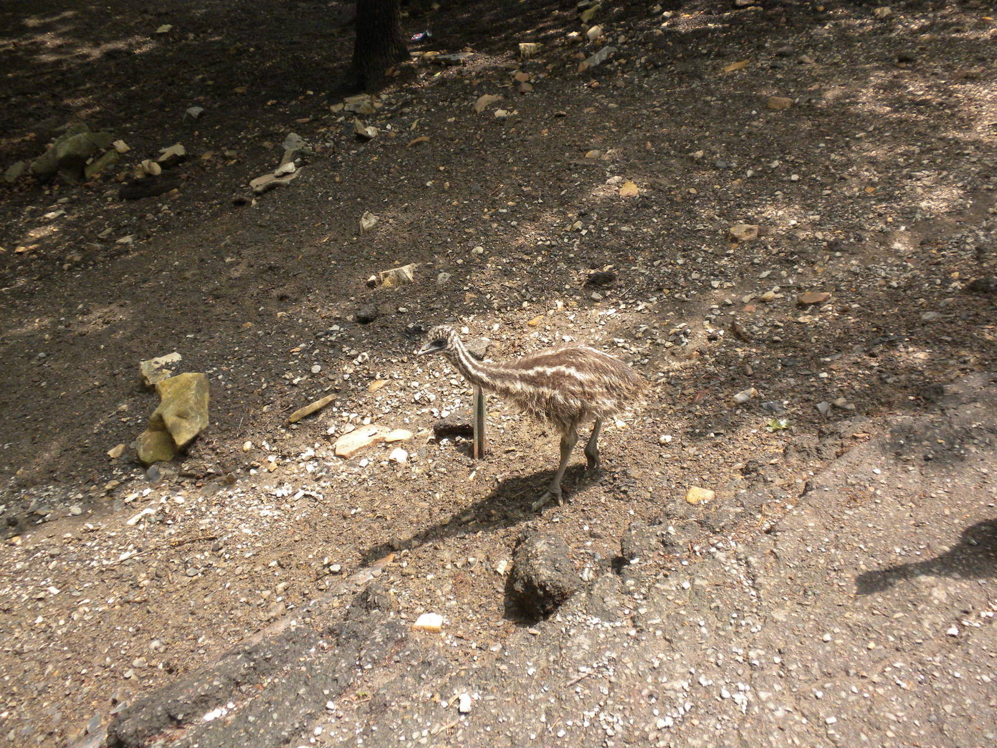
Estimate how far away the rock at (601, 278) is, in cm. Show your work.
Edges: (586, 279), (616, 277)
True span ≈ 9.6 cm
Span in the image = √((616 - 586)² + (279 - 277)²) = 30 px
Focal length ≈ 1060 px
Depth = focal length × true span / span in the image = 1060 × 9.6 / 30 = 339.2 cm
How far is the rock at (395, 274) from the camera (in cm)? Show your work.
Edges: (378, 276), (416, 265)
True span ≈ 12.5 cm
Span in the image = √((416 - 378)² + (276 - 265)²) = 40 px
Depth = focal length × true span / span in the image = 1060 × 12.5 / 40 = 331.2 cm
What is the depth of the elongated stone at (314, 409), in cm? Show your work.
Edges: (287, 421), (336, 394)
True span ≈ 14.3 cm
Span in the image = √((336 - 287)² + (421 - 394)²) = 56 px
Depth = focal length × true span / span in the image = 1060 × 14.3 / 56 = 270.7 cm
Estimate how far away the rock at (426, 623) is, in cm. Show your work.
Edges: (415, 620), (443, 624)
True span ≈ 5.7 cm
Span in the image = √((443 - 415)² + (624 - 620)²) = 28 px
Depth = focal length × true span / span in the image = 1060 × 5.7 / 28 = 215.8 cm
